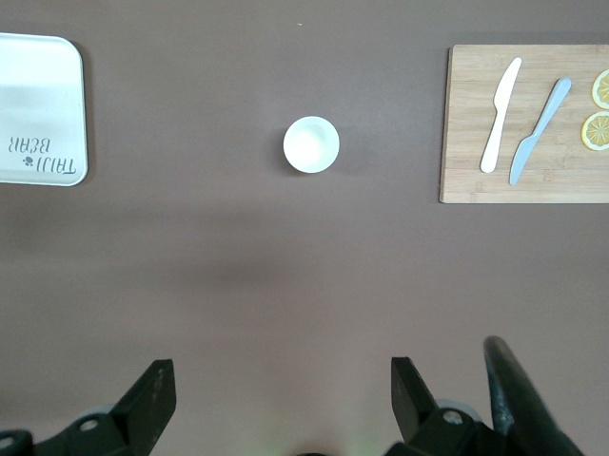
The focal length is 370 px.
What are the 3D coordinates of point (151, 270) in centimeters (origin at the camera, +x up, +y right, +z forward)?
(-6.9, -26.1, 61.7)

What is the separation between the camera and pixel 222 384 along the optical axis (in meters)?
0.657

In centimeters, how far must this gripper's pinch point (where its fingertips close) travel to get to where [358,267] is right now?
46.7

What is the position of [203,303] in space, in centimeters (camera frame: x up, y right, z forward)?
(-12.7, -17.7, 62.9)

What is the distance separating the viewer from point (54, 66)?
0.553m

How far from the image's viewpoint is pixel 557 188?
0.590 meters

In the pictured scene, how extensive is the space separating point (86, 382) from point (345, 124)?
63.9 cm

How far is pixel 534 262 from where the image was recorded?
62.2 centimetres

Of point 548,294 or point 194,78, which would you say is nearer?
point 194,78

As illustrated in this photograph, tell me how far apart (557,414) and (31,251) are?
97.6 cm

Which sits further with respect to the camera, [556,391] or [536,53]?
[556,391]

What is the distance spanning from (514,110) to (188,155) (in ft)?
1.681

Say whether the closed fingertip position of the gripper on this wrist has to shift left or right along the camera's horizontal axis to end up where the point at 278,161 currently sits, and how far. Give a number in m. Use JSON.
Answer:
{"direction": "left", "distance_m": 0.034}

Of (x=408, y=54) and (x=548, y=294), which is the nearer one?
(x=408, y=54)

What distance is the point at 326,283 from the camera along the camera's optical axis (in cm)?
62.5

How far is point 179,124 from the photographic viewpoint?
0.575 m

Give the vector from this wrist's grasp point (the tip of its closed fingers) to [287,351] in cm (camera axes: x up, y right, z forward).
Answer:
(-15.4, -2.2, 48.3)

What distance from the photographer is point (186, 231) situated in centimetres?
60.6

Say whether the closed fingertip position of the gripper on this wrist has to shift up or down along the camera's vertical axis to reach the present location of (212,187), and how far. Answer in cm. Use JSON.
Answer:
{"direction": "up", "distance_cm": 12.7}

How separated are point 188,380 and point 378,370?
1.112 feet

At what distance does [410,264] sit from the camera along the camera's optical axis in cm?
62.0

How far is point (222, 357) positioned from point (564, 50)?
2.425ft

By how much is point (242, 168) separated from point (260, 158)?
33 millimetres

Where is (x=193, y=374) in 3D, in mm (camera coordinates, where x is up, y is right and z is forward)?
(-260, -202, 653)

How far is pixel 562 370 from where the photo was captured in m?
0.660
